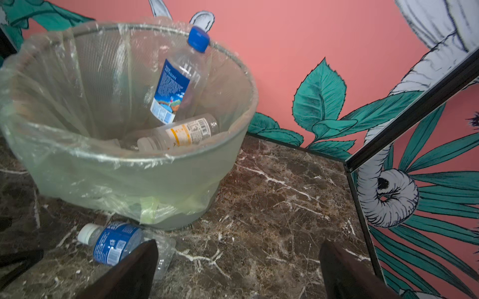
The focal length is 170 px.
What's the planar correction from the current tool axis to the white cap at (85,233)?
262 mm to the left and 158 mm down
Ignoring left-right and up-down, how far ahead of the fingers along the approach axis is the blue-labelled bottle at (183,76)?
242 mm
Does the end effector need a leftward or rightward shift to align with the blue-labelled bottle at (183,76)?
left
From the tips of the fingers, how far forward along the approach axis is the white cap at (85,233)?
144 mm
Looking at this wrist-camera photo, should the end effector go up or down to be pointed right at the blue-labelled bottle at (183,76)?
up
